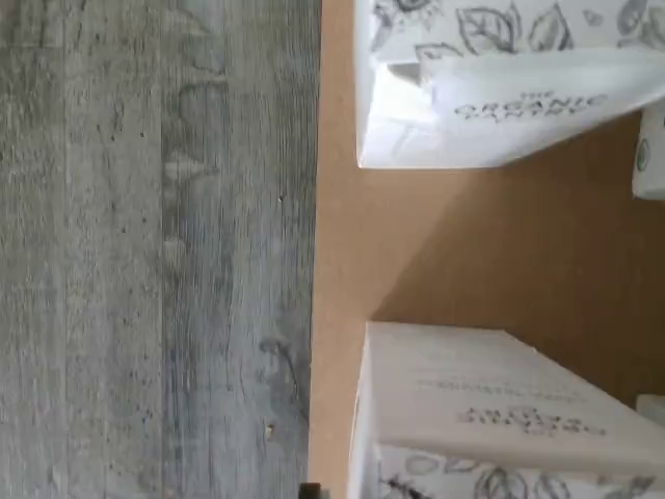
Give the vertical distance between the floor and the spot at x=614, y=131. around 3.1 inches
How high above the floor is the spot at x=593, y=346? around 3.0 inches
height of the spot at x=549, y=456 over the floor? around 10.0 inches
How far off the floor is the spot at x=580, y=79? around 9.9 inches
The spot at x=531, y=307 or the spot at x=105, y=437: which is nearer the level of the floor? the spot at x=105, y=437
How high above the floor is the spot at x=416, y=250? around 2.9 inches
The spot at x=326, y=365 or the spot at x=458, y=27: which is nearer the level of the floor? the spot at x=326, y=365
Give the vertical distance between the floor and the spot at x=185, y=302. around 0.0 inches
